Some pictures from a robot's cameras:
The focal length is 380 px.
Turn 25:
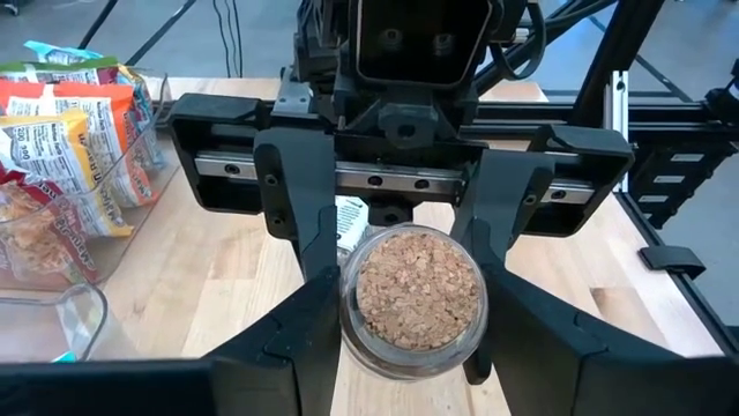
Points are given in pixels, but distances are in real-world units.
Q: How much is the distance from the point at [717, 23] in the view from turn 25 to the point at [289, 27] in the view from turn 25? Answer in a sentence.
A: My estimate is 143.4 inches.
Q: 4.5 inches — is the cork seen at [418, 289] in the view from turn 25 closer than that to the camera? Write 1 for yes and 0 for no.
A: 1
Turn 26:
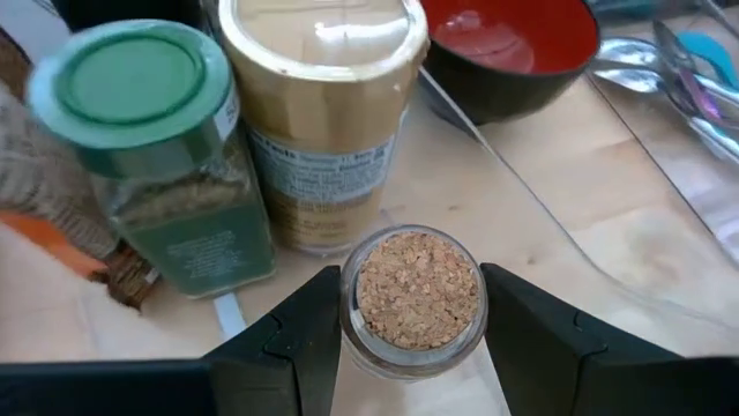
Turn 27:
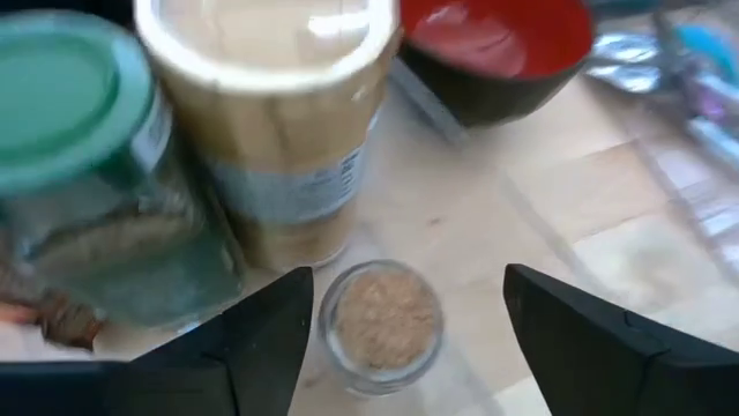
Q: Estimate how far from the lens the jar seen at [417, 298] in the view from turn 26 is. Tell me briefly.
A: Close to 3.4 inches.
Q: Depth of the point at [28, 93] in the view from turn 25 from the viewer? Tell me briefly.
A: 13.8 inches.
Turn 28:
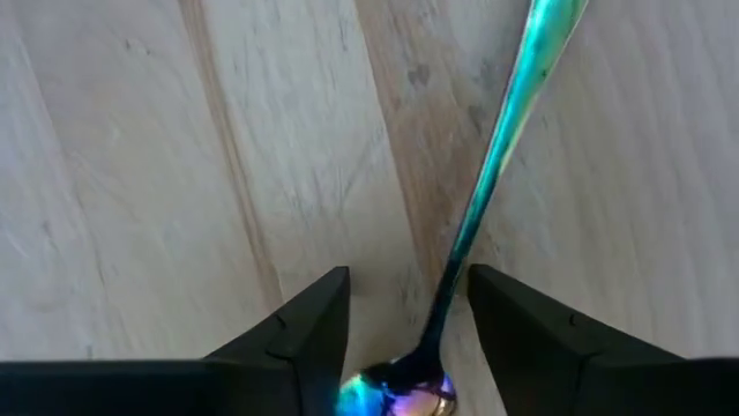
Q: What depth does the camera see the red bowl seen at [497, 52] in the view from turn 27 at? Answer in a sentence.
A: That's 8.3 inches.
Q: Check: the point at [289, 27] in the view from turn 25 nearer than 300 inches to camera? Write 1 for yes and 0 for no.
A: 1
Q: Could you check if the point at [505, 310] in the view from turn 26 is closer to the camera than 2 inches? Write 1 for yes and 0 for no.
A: 0
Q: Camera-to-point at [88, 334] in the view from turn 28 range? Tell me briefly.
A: 4.3 inches.
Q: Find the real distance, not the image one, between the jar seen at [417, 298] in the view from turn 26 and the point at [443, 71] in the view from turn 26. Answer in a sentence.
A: I get 5.4 inches.
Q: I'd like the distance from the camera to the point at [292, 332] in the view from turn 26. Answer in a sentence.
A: I'd say 2.6 inches.
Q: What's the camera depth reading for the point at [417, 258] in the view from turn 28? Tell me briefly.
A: Roughly 3.9 inches from the viewpoint.
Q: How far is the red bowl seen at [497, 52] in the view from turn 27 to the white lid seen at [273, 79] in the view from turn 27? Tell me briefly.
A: Roughly 6.8 inches in a straight line.
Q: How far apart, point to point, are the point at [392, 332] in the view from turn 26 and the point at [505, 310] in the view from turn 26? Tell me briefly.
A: 1.0 inches or so.
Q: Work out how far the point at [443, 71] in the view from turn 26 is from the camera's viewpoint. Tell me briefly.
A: Depth: 7.4 inches.
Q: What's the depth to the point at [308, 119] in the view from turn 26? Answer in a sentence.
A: The camera is 4.1 inches from the point at [308, 119] in the view from turn 26.
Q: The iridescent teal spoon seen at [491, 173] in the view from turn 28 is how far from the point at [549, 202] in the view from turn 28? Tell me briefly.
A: approx 0.7 inches
